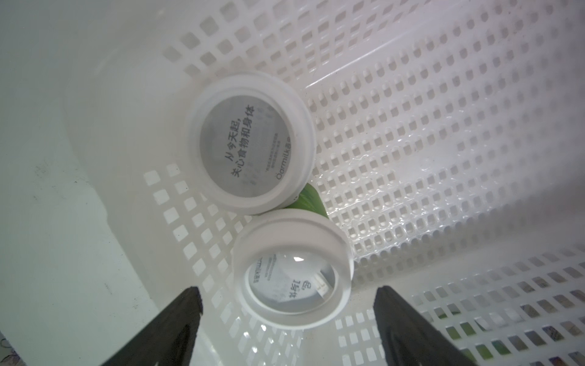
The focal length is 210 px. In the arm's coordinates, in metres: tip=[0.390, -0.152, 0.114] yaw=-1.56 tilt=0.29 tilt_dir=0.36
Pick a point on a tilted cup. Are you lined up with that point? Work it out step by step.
Tilted cup: at (292, 270)
Spot straight below the gripper: (292, 268)
Error right in the image ≈ 0.001 m
Error up in the image ≈ -0.001 m
Image right, in the arm's axes = (cos(yaw), sin(yaw)) = (cos(-1.56), sin(-1.56)) = (0.011, -1.000)
Image up, in the arm's axes = (-sin(yaw), cos(yaw)) = (1.000, 0.011)
Move = error right × image right + error up × image up = 0.001 × (0.011, -1.000) + (-0.001) × (1.000, 0.011) = (-0.001, -0.001) m
Goal = tip + move = (0.390, -0.152) + (-0.001, -0.001) = (0.389, -0.153) m
Distance to move = √((-0.001)² + (-0.001)²) = 0.001 m
Lined up (within 0.02 m)? 0.001 < 0.02, so yes
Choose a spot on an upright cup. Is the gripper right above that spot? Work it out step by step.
Upright cup: at (253, 142)
Spot straight below the gripper: (292, 268)
Error right in the image ≈ -0.019 m
Error up in the image ≈ 0.065 m
Image right, in the arm's axes = (cos(yaw), sin(yaw)) = (cos(-1.56), sin(-1.56)) = (0.011, -1.000)
Image up, in the arm's axes = (-sin(yaw), cos(yaw)) = (1.000, 0.011)
Move = error right × image right + error up × image up = -0.019 × (0.011, -1.000) + 0.065 × (1.000, 0.011) = (0.065, 0.020) m
Goal = tip + move = (0.390, -0.152) + (0.065, 0.020) = (0.455, -0.132) m
Distance to move = √(0.065² + 0.020²) = 0.068 m
Lined up (within 0.02 m)? 0.068 ≥ 0.02, so no
